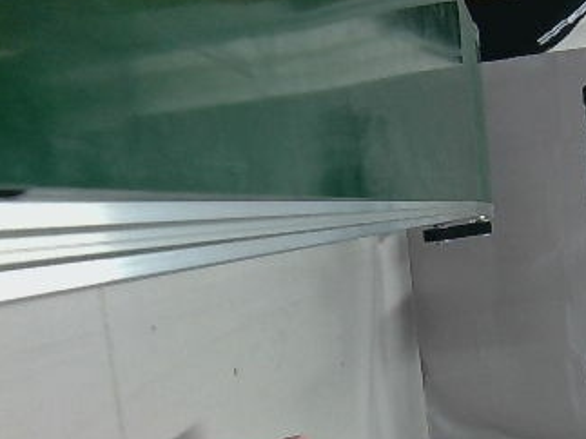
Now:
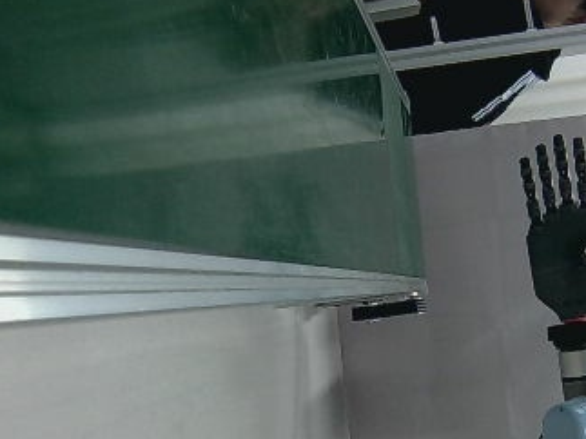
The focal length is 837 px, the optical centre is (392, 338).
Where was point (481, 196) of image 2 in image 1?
[545, 121]
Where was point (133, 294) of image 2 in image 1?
[318, 235]
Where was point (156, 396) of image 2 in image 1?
[265, 308]
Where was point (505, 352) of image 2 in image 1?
[565, 271]
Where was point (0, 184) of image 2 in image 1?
[265, 173]
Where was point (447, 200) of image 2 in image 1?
[512, 125]
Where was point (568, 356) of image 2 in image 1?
out of view
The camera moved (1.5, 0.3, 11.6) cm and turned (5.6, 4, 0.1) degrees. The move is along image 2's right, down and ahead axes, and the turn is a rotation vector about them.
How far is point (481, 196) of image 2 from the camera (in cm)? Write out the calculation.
Match in image 1: (545, 121)
Lens distortion: small
Without the rotation = (545, 121) rotated by (-5.6, -4, -0.1) degrees = (483, 208)
Disparity in y = 208 - 196 = 12 px
Pixels from centre = 208 - 338 = -130 px
Depth = (focal length × move down - pixels from centre × move ahead) / disparity = (837 × 0.3 - (-130) × 11.6) / 12 = (251.1 - (-1508)) / 12 = 1759.1 / 12 = 146.6 cm
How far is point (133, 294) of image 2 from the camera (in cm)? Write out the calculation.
Match in image 1: (318, 235)
Lens distortion: small
Without the rotation = (318, 235) rotated by (-5.6, -4, -0.1) degrees = (259, 317)
Disparity in x = 259 - 133 = 126 px
Pixels from centre = 259 - 392 = -133 px
Depth = (focal length × move right - pixels from centre × move ahead) / disparity = (837 × 1.5 - (-133) × 11.6) / 126 = (1255.5 - (-1542.8)) / 126 = 2798.3 / 126 = 22.2 cm
